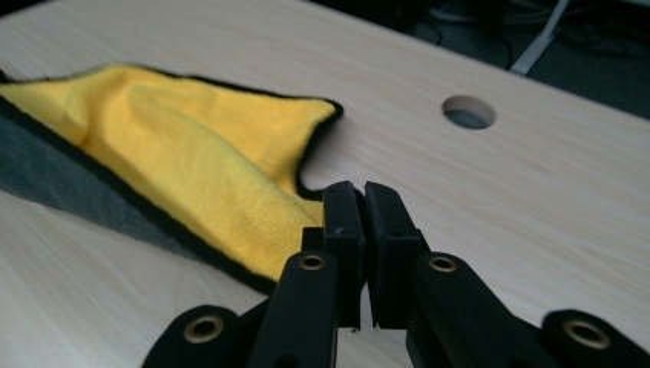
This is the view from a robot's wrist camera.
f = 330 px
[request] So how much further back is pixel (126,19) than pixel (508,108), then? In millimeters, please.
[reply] 114 mm
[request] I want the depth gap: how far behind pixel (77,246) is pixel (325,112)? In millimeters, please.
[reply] 60 mm
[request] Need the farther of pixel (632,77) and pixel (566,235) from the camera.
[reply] pixel (632,77)
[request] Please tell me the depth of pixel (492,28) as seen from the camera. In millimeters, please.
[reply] 1701 mm
